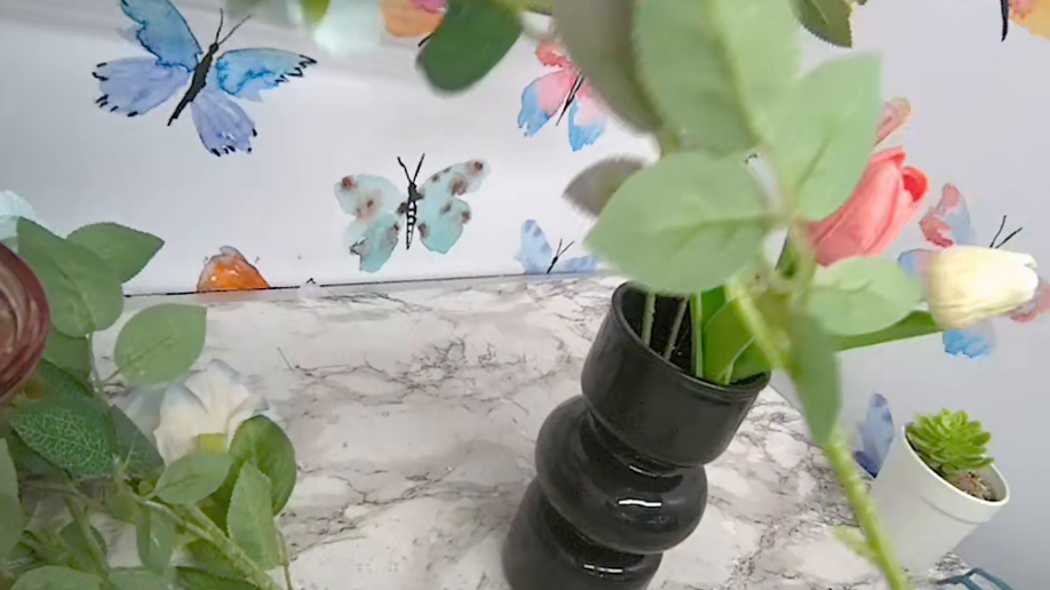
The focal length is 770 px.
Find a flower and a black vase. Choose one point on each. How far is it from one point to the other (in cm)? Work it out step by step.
Flower: at (892, 207), depth ~ 25.6 cm
Black vase: at (634, 441), depth ~ 38.8 cm
Offset across the image ~ 11.6 cm
Depth offset = 38.8 - 25.6 = 13.2 cm
Straight-line distance = sqrt(offset across the image**2 + depth offset**2) = sqrt(11.6**2 + 13.2**2) = 17.6 cm
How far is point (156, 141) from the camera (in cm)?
52.2
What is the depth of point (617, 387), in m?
0.381
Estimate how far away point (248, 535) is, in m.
0.371
